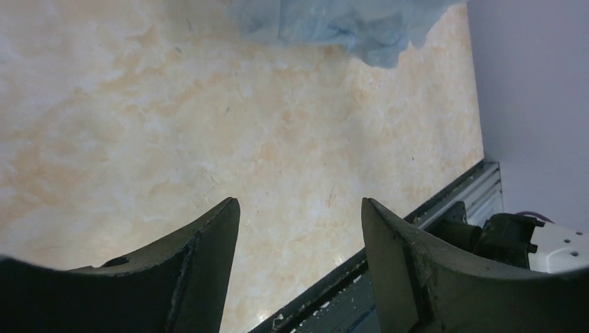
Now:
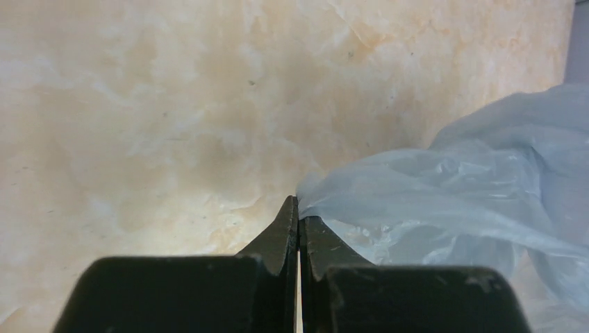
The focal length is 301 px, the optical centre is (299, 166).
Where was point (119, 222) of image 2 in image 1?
[13, 48]
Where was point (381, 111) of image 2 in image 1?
out of view
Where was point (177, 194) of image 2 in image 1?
[63, 22]
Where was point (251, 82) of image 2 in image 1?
out of view
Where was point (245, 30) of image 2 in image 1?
out of view
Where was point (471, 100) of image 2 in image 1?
out of view
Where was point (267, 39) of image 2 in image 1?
out of view
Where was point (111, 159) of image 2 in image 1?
out of view
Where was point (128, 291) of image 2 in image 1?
on the gripper
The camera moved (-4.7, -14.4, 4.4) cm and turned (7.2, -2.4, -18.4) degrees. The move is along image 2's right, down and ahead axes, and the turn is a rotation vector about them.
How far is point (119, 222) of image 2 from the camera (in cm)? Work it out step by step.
In image 1: (13, 48)
Lens distortion: small
Corrected for the turn = (13, 48) rotated by (-7.2, 2.4, 18.4) degrees = (91, 19)
Parallax in y = 19 - 222 = -203 px
Pixels from centre = 19 - 166 = -147 px
Depth = (focal length · move down - pixels from centre · move ahead) / parallax = (301 · (-14.4) - (-147) · 4.4) / (-203) = (-4334.4 - (-646.8)) / (-203) = -3687.6 / (-203) = 18.2 cm
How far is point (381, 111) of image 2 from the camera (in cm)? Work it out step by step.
In image 1: out of view, so can't triangulate
Depth by eye ≈ 29.5 cm
